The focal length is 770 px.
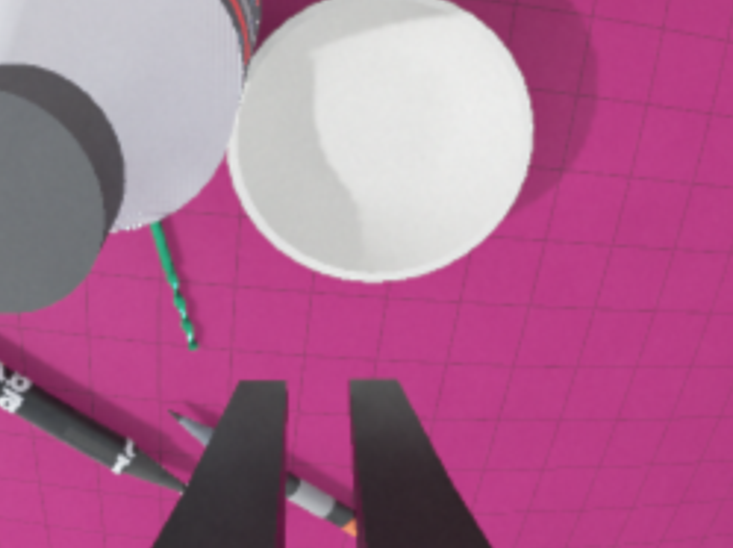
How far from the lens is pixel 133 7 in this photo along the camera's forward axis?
4.41 inches

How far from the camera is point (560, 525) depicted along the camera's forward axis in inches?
14.46

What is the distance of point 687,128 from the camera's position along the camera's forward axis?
10.76 inches

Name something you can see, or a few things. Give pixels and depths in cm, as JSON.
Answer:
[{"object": "pen", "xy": [295, 487], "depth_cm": 32.5}, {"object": "marker", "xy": [45, 411], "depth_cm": 29.2}, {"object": "bowl", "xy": [381, 134], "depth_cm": 26.0}, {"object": "bottle", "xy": [39, 145], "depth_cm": 8.2}]

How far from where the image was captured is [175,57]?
11.5cm

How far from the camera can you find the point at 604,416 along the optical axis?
0.335 meters

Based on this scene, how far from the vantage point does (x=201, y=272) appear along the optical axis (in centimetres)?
28.3

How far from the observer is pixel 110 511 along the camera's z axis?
0.338 m
